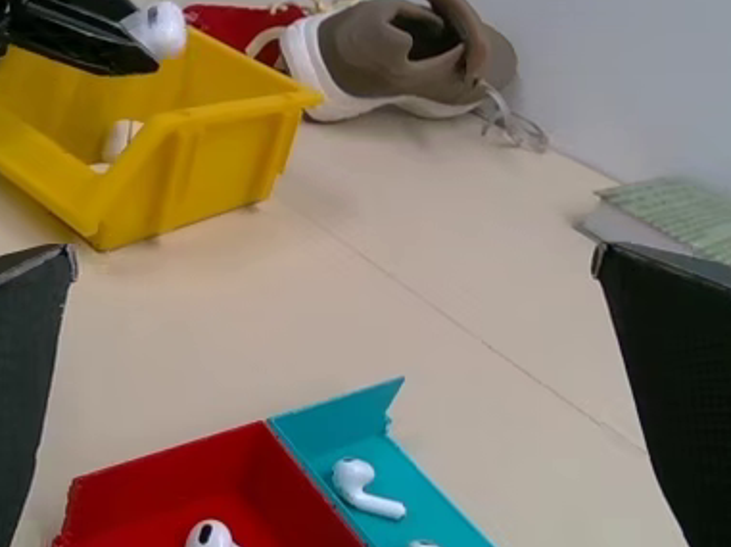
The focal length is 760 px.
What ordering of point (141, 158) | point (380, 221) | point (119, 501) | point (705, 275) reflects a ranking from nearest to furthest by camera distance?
point (705, 275) < point (119, 501) < point (141, 158) < point (380, 221)

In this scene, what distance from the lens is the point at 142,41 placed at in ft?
1.207

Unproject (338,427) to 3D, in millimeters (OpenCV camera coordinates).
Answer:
(-12, 63, 314)

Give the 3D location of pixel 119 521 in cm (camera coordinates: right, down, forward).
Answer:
(-8.2, 8.3, 24.7)

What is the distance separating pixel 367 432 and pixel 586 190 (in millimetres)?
509

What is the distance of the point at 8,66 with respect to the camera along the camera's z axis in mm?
389

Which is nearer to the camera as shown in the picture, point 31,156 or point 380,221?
point 31,156

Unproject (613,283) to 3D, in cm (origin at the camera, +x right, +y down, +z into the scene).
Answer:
(3.2, 0.1, 10.2)

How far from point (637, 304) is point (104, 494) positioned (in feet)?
0.634

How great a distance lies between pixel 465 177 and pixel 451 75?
95 millimetres

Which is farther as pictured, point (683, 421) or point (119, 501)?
point (119, 501)

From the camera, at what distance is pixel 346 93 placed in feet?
2.158

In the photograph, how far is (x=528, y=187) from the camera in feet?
2.374

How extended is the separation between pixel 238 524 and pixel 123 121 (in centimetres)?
30.4

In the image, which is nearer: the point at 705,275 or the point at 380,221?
the point at 705,275

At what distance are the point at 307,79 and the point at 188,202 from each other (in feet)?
0.881

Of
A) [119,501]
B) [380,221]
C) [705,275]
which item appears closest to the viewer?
[705,275]

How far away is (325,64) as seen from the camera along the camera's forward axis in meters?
0.644

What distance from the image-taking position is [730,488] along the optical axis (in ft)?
0.252

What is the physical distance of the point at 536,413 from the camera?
1.344 feet

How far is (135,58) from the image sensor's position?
36.9 cm

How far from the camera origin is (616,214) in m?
0.649

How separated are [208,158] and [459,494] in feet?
0.707
